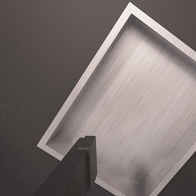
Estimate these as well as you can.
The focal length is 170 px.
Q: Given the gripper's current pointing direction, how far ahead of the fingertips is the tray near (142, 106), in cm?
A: I'd say 9.0 cm.
